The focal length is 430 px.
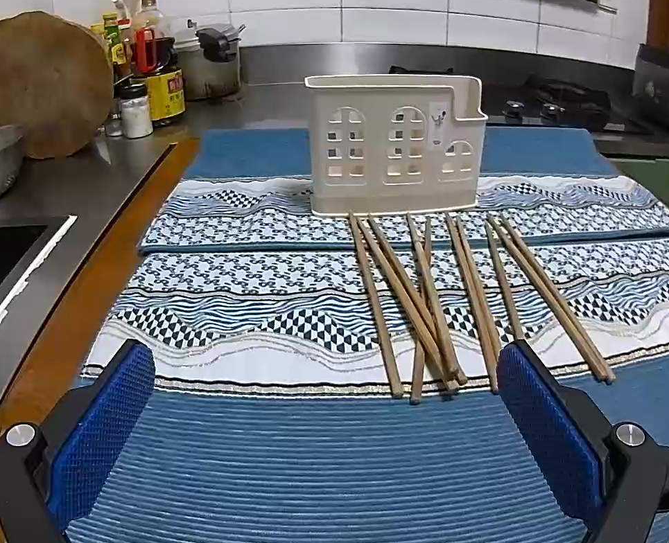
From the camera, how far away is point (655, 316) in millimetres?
312

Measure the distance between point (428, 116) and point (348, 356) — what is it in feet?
0.822

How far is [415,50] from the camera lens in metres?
1.135

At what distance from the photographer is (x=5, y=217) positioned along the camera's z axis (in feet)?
1.676

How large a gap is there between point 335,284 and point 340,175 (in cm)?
13.0

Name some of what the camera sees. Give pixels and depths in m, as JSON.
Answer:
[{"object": "chopsticks", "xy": [435, 303], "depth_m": 0.330}, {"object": "blue mat", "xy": [322, 503], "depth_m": 0.213}, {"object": "white holder", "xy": [394, 147], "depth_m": 0.417}]

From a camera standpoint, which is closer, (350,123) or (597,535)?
(597,535)

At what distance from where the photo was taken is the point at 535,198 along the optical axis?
48.5 centimetres

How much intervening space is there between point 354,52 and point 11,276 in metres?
1.077

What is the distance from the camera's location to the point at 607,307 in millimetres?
324

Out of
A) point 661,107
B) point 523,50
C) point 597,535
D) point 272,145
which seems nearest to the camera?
point 597,535

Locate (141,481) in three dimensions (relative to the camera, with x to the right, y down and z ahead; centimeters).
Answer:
(-11.3, 12.9, 21.5)

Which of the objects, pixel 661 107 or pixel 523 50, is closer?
pixel 661 107

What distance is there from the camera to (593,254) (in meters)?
0.394

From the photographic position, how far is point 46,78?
0.606m

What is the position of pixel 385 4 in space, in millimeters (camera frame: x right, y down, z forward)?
(155, -773, 1067)

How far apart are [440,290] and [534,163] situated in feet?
1.166

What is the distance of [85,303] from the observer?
0.347 m
